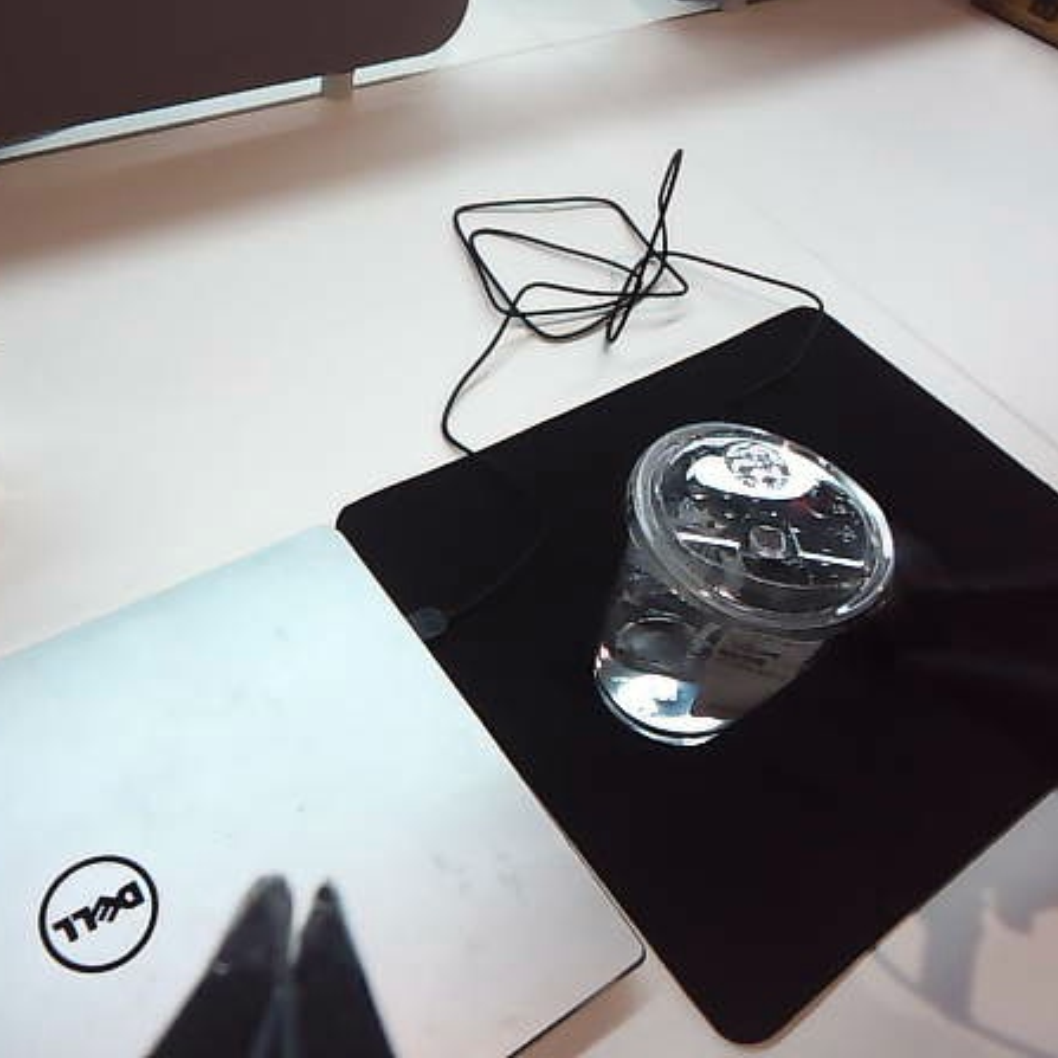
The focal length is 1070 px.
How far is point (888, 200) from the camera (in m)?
0.78
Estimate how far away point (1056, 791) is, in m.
0.48
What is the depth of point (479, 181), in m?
0.74
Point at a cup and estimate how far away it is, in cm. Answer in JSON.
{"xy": [737, 578], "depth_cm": 37.9}
